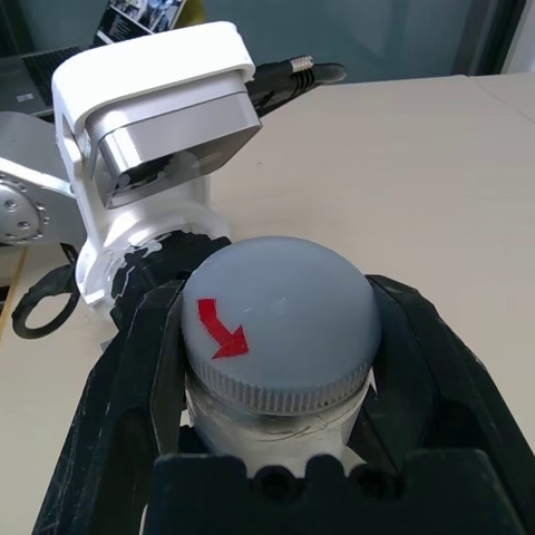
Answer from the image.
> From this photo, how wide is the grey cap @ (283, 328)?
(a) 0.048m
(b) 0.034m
(a)
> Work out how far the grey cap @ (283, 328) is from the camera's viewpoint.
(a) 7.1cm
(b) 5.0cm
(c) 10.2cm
(c)
